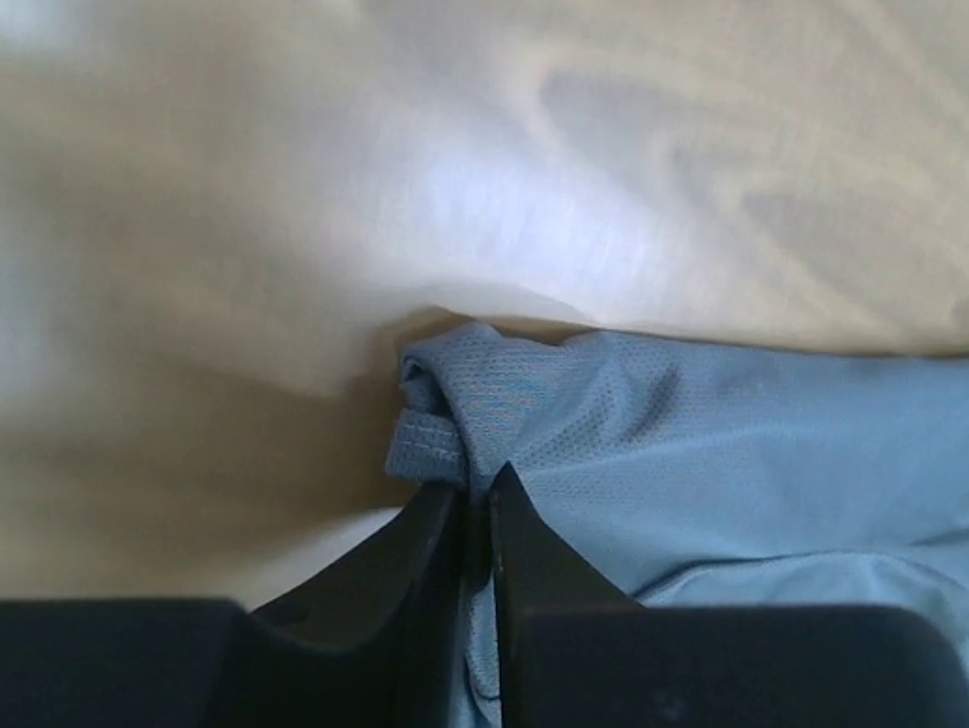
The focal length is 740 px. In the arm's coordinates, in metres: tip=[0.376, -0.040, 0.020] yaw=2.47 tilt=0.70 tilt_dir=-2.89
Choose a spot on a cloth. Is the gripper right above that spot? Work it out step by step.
Cloth: pixel (500, 407)
Where the gripper would land: (473, 477)
Error right in the picture ≈ 0.005 m
Error up in the picture ≈ 0.017 m
Picture right, in the arm's axes = (cos(yaw), sin(yaw)) = (cos(2.47), sin(2.47)) = (-0.783, 0.622)
Picture up, in the arm's axes = (-sin(yaw), cos(yaw)) = (-0.622, -0.783)
Move = error right · picture right + error up · picture up = 0.005 · (-0.783, 0.622) + 0.017 · (-0.622, -0.783) = (-0.014, -0.010) m
Target = tip + move = (0.376, -0.040) + (-0.014, -0.010) = (0.362, -0.050) m
Distance to move = √((-0.014)² + (-0.010)²) = 0.017 m
Lined up (within 0.02 m)? 0.017 < 0.02, so yes
